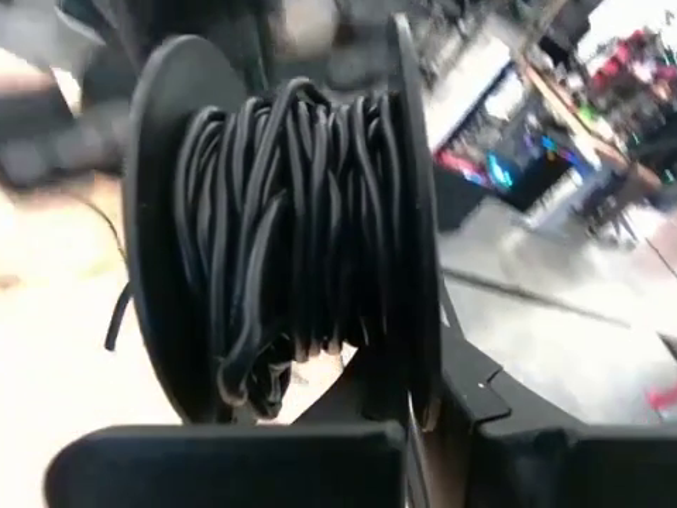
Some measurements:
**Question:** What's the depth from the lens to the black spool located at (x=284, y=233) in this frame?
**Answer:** about 9 centimetres

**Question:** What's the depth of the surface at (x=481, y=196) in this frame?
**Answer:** about 238 centimetres

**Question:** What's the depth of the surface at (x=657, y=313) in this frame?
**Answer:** about 329 centimetres

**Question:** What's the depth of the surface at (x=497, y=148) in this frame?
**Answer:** about 353 centimetres

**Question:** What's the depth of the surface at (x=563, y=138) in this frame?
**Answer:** about 311 centimetres

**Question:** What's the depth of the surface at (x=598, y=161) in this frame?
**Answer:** about 289 centimetres

